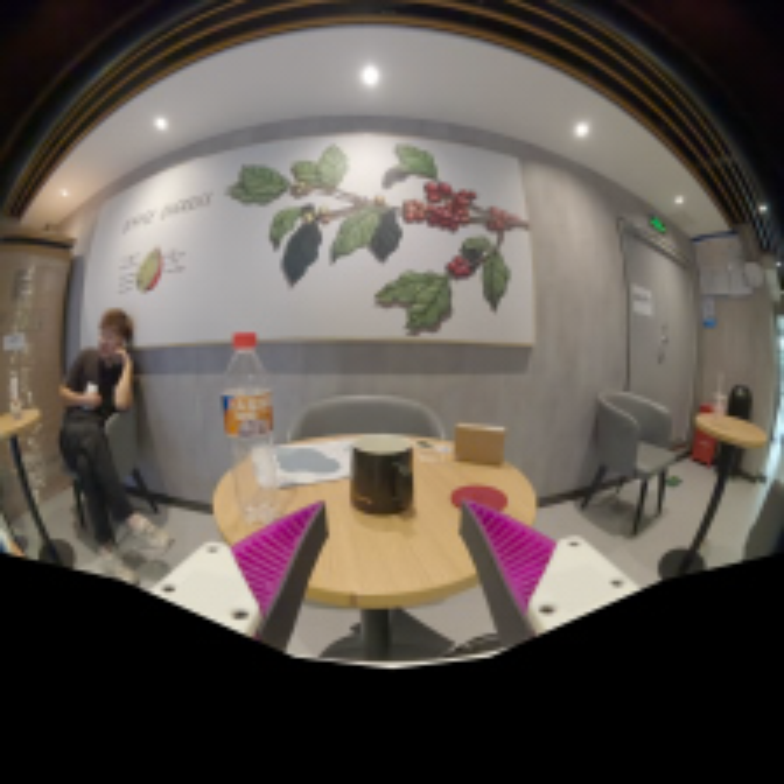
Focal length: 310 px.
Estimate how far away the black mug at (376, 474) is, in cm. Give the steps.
Real span ≈ 8.2 cm
Edge pixels: (351, 474), (411, 474)
Span in the image = 411 − 351 = 60 px
Distance from the camera = focal length × real span ÷ span in the image = 310 × 8.2 ÷ 60 = 42.4 cm
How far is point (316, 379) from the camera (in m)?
1.499
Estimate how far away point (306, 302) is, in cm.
139.7
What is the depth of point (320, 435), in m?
1.283
